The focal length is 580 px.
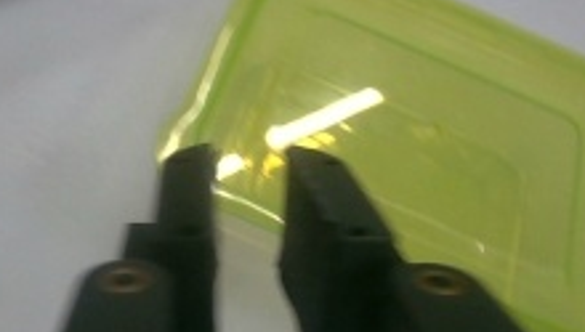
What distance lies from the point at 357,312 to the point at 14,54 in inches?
7.16

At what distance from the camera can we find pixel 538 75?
11.15 inches

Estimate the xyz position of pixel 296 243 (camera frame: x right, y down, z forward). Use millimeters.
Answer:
(0, 14, 103)

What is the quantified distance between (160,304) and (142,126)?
152mm

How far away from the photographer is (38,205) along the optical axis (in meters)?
0.187

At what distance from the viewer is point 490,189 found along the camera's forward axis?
0.247 m

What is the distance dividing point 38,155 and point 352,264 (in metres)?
0.149

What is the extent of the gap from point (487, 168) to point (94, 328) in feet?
0.699

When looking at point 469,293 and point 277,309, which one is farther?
point 277,309

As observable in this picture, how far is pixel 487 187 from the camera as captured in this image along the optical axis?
247mm

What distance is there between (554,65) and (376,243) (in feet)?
0.763

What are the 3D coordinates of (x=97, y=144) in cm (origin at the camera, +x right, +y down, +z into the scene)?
(-7.1, -0.8, 20.5)

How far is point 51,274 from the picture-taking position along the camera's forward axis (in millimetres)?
178

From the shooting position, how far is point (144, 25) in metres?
0.235

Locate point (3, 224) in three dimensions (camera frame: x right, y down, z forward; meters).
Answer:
(-0.096, 0.019, 0.180)

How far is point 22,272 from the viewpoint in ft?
0.575

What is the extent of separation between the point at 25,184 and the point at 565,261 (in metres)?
0.211

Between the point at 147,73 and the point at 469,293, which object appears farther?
the point at 147,73

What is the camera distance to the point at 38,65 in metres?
0.212

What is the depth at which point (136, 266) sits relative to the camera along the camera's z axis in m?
0.078
